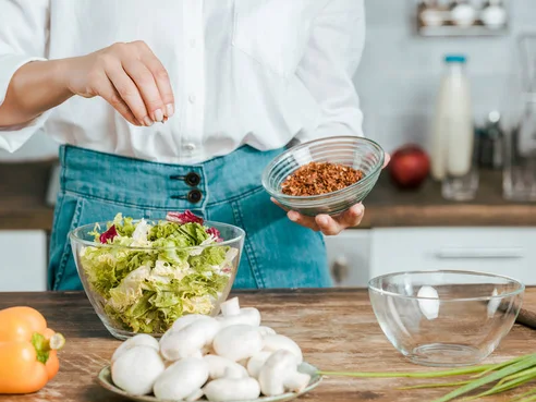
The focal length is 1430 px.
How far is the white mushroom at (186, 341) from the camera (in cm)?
128.5
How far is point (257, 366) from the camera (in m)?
1.27
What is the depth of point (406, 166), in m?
2.55
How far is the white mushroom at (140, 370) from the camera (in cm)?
126.8
